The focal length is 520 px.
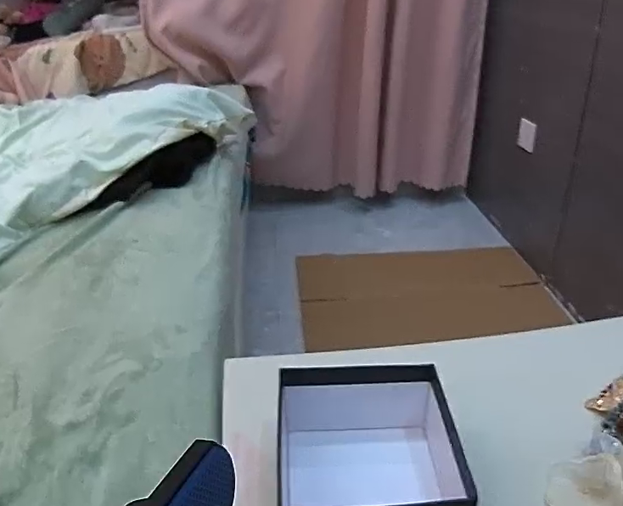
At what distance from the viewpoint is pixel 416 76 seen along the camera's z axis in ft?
5.451

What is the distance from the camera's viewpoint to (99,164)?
29.85 inches

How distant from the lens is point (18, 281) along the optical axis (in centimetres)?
56.5

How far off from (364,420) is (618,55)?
105.2 cm

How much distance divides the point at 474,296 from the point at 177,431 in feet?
3.584

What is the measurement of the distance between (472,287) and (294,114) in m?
0.810

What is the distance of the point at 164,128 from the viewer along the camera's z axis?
83.2cm

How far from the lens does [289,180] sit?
1.831m

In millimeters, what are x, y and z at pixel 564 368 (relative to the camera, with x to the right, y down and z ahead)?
(214, 99, 401)

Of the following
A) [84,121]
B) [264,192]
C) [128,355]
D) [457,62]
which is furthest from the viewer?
[264,192]

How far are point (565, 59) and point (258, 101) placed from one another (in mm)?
965

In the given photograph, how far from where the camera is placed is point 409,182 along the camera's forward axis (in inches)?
73.63

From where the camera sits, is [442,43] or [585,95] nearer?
[585,95]

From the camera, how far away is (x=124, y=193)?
29.87 inches

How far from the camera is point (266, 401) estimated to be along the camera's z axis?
0.390 metres

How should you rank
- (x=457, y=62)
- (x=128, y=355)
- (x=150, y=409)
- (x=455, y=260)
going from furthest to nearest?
(x=457, y=62) → (x=455, y=260) → (x=128, y=355) → (x=150, y=409)

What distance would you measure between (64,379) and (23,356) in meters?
0.068

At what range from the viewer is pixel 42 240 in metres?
0.651

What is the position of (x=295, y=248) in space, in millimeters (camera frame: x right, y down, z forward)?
(-48, -14, 1594)

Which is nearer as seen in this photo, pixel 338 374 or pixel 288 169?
pixel 338 374

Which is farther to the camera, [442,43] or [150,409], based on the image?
[442,43]

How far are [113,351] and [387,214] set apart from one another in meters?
1.444

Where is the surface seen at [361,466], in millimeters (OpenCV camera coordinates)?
(28, 141, 325)
